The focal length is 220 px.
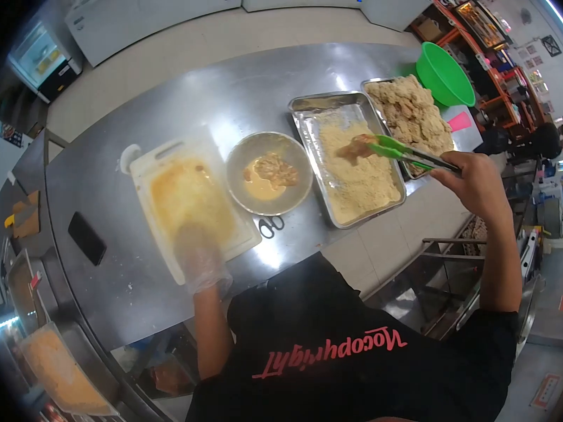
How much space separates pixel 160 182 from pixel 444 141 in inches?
33.19

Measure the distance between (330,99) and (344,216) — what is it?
0.37m

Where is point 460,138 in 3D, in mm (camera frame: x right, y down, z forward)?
(974, -412, 836)

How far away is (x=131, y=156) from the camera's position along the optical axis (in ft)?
1.57

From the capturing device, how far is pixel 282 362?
0.628ft

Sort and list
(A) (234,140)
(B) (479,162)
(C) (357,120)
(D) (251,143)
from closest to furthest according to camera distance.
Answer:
(B) (479,162), (D) (251,143), (A) (234,140), (C) (357,120)

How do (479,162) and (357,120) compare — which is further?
(357,120)

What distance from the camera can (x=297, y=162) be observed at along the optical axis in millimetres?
525

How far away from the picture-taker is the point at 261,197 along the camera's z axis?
516 mm

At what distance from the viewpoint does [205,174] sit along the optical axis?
0.52 meters

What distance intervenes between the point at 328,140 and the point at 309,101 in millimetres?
139

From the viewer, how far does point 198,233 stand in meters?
0.42

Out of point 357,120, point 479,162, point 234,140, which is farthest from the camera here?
point 357,120

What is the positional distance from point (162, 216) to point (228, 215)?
172 mm

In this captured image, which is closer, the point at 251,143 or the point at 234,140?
the point at 251,143

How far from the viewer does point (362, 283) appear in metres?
1.44

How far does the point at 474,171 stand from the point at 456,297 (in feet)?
6.94

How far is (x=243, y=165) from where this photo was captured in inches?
20.34

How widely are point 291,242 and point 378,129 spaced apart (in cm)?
44.2

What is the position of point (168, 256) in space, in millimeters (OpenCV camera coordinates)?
(-277, 109, 469)

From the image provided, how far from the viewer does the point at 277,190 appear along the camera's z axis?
532 millimetres

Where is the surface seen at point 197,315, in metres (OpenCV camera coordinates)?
(-0.170, 0.206, 0.372)

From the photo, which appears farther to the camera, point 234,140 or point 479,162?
point 234,140
